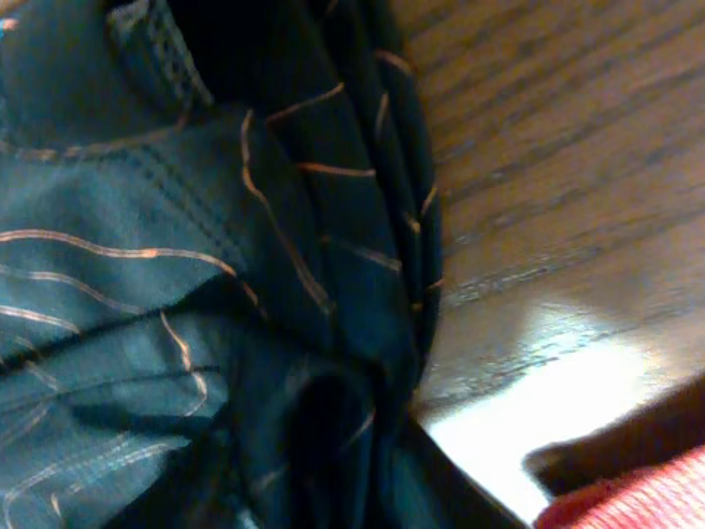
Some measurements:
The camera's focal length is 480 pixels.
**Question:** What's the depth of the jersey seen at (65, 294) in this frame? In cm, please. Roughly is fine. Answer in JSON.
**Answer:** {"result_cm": 9}

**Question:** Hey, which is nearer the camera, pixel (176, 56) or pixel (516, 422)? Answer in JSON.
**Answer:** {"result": "pixel (176, 56)"}

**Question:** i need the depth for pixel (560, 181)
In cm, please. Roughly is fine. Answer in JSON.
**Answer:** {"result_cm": 7}

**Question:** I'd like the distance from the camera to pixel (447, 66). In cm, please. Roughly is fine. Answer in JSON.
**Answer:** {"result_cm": 7}

